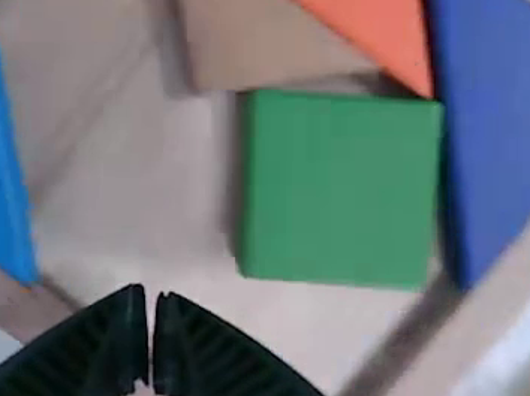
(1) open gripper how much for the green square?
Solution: 37 millimeters
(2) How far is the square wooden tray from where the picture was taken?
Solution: 132 millimeters
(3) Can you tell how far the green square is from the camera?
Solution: 126 millimeters
